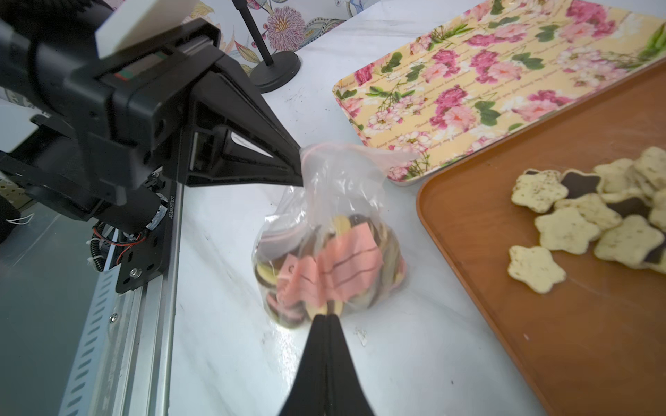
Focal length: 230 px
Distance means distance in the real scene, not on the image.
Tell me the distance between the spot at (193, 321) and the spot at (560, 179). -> about 0.347 metres
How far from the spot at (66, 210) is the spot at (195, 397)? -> about 0.227 metres
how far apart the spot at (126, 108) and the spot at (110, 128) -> about 0.009 metres
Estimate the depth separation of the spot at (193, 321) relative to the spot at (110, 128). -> about 0.156 metres
